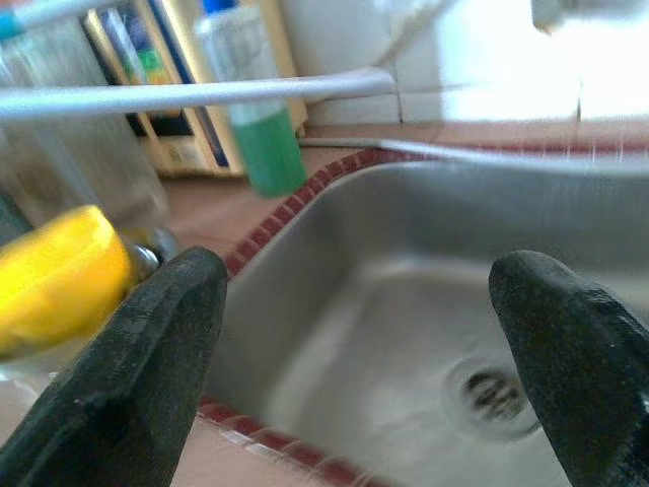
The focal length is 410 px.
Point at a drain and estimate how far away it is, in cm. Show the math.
Pixel: (483, 395)
Edges: (466, 359), (502, 438)
Size in pixels = √((502 - 466)² + (438 - 359)²) = 87 px
Physical size ≈ 7.6 cm
Distance = focal length × physical size / size in pixels = 410 × 7.6 / 87 = 35.8 cm
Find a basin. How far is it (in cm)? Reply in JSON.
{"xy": [361, 345], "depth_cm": 42.7}
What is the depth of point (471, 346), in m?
0.396
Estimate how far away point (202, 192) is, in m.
0.470
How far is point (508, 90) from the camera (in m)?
0.416
